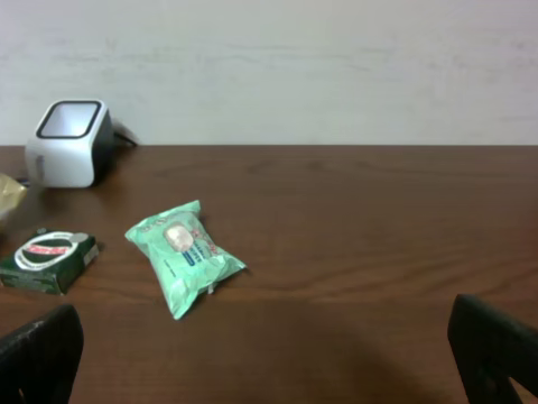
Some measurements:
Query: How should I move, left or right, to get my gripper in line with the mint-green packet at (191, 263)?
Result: left
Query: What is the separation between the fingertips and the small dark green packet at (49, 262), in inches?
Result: 11.6
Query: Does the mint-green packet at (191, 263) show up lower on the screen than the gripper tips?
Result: no
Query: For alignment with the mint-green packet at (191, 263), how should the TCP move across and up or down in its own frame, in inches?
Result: left by 2.3, down by 4.3
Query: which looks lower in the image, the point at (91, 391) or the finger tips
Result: the point at (91, 391)
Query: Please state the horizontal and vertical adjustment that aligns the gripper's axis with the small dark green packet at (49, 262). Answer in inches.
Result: left by 7.3, down by 4.4
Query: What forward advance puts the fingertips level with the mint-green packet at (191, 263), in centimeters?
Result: 19.1
